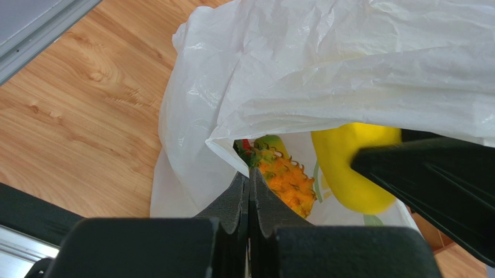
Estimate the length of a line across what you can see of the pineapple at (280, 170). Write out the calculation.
Real size: about 9.9 cm
Edge pixels: (254, 144), (313, 204)
Size in the image = sqrt((313 - 254)^2 + (204 - 144)^2) = 84 px
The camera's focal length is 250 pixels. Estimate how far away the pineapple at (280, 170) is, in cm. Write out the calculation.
Depth = focal length * real size / size in the image = 250 * 9.9 / 84 = 29.5 cm
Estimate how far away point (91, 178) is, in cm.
31.0
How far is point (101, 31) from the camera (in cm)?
37.3
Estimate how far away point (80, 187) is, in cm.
30.2
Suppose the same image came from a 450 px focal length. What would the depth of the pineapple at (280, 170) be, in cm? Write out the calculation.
Depth = focal length * real size / size in the image = 450 * 9.9 / 84 = 53.0 cm
